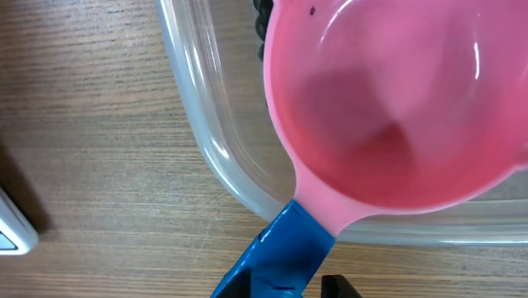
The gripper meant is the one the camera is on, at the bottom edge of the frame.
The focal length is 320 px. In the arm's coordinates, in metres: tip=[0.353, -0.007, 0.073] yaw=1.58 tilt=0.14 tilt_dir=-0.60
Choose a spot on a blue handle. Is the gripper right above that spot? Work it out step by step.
Blue handle: at (284, 256)
Spot straight below the gripper: (289, 289)
Gap right in the image ≈ -0.002 m
Gap up in the image ≈ 0.010 m
Image right, in the arm's axes = (cos(yaw), sin(yaw)) = (cos(1.58), sin(1.58)) = (-0.009, 1.000)
Image up, in the arm's axes = (-sin(yaw), cos(yaw)) = (-1.000, -0.009)
Move = gap right · image right + gap up · image up = -0.002 · (-0.009, 1.000) + 0.010 · (-1.000, -0.009) = (-0.010, -0.002) m
New position = tip + move = (0.353, -0.007) + (-0.010, -0.002) = (0.343, -0.009) m
Distance to move = √((-0.010)² + (-0.002)²) = 0.010 m
Lined up (within 0.02 m)? 0.010 < 0.02, so yes
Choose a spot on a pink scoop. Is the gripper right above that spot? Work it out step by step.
Pink scoop: at (419, 86)
Spot straight below the gripper: (289, 289)
Gap right in the image ≈ 0.043 m
Gap up in the image ≈ 0.046 m
Image right, in the arm's axes = (cos(yaw), sin(yaw)) = (cos(1.58), sin(1.58)) = (-0.009, 1.000)
Image up, in the arm's axes = (-sin(yaw), cos(yaw)) = (-1.000, -0.009)
Move = gap right · image right + gap up · image up = 0.043 · (-0.009, 1.000) + 0.046 · (-1.000, -0.009) = (-0.046, 0.043) m
New position = tip + move = (0.353, -0.007) + (-0.046, 0.043) = (0.307, 0.036) m
Distance to move = √((-0.046)² + 0.043²) = 0.063 m
Lined up (within 0.02 m)? 0.063 ≥ 0.02, so no
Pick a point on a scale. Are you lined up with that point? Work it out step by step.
Scale: at (10, 234)
Spot straight below the gripper: (289, 289)
Gap right in the image ≈ -0.190 m
Gap up in the image ≈ -0.059 m (measured parallel to the ground, though from here the point appears above the landing spot)
Image right, in the arm's axes = (cos(yaw), sin(yaw)) = (cos(1.58), sin(1.58)) = (-0.009, 1.000)
Image up, in the arm's axes = (-sin(yaw), cos(yaw)) = (-1.000, -0.009)
Move = gap right · image right + gap up · image up = -0.190 · (-0.009, 1.000) + (-0.059) · (-1.000, -0.009) = (0.061, -0.189) m
New position = tip + move = (0.353, -0.007) + (0.061, -0.189) = (0.414, -0.196) m
Distance to move = √(0.061² + (-0.189)²) = 0.199 m
Lined up (within 0.02 m)? 0.199 ≥ 0.02, so no
